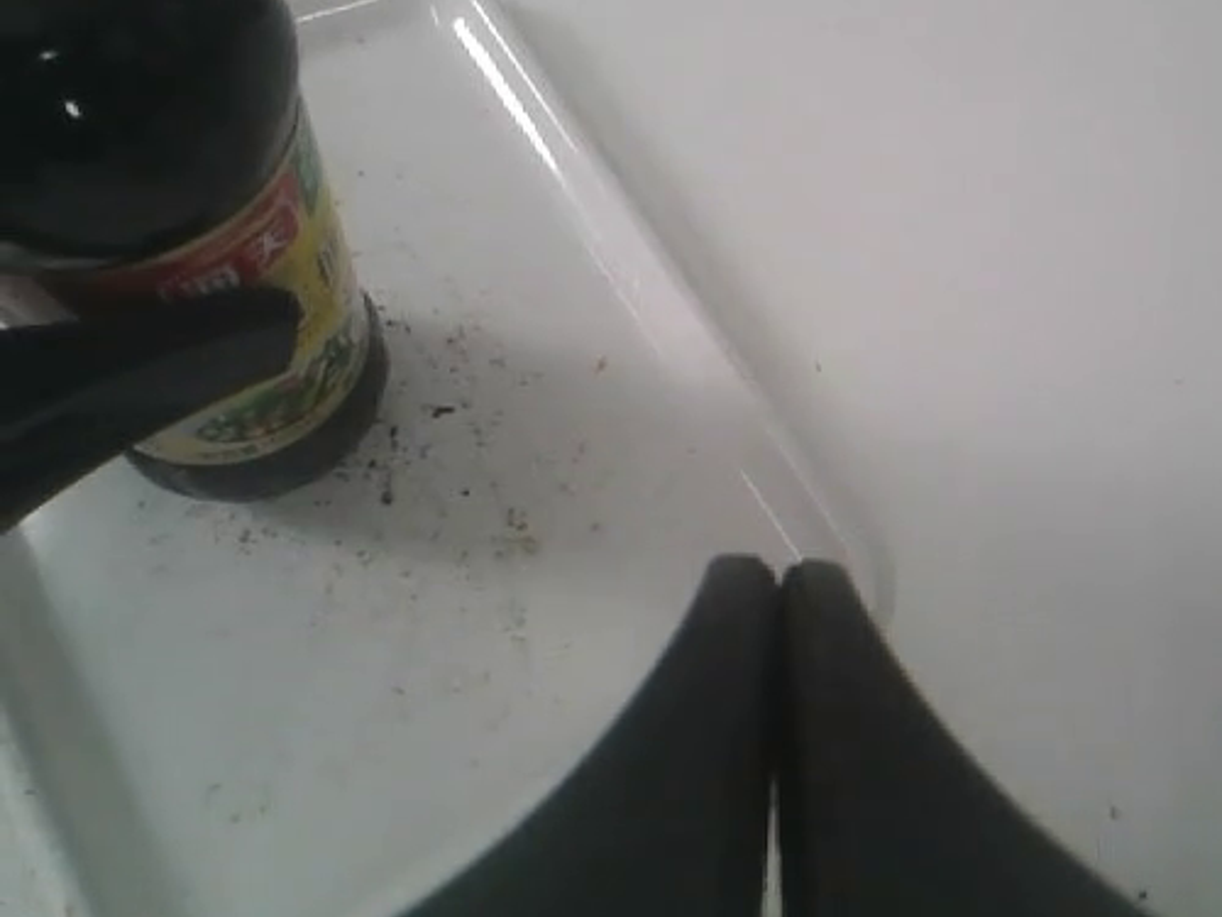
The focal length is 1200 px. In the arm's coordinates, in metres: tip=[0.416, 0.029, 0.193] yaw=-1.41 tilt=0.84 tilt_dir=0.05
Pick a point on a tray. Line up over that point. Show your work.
Tray: at (284, 707)
Where the gripper would land: (663, 839)
Offset right in the picture ≈ -0.090 m
Offset up in the picture ≈ 0.028 m
Picture right, in the arm's axes = (cos(yaw), sin(yaw)) = (cos(-1.41), sin(-1.41)) = (0.160, -0.987)
Picture up, in the arm's axes = (-sin(yaw), cos(yaw)) = (0.987, 0.160)
Move = offset right × picture right + offset up × picture up = -0.090 × (0.160, -0.987) + 0.028 × (0.987, 0.160) = (0.013, 0.093) m
Target = tip + move = (0.416, 0.029) + (0.013, 0.093) = (0.429, 0.122) m
Length of the move = √(0.013² + 0.093²) = 0.094 m
Already lined up (within 0.02 m)? 0.094 ≥ 0.02, so no
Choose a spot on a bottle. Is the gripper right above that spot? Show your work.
Bottle: at (160, 162)
Where the gripper would land: (663, 839)
Offset right in the picture ≈ -0.087 m
Offset up in the picture ≈ 0.080 m
Picture right, in the arm's axes = (cos(yaw), sin(yaw)) = (cos(-1.41), sin(-1.41)) = (0.160, -0.987)
Picture up, in the arm's axes = (-sin(yaw), cos(yaw)) = (0.987, 0.160)
Move = offset right × picture right + offset up × picture up = -0.087 × (0.160, -0.987) + 0.080 × (0.987, 0.160) = (0.065, 0.099) m
Target = tip + move = (0.416, 0.029) + (0.065, 0.099) = (0.481, 0.128) m
Length of the move = √(0.065² + 0.099²) = 0.118 m
Lined up (within 0.02 m)? 0.118 ≥ 0.02, so no
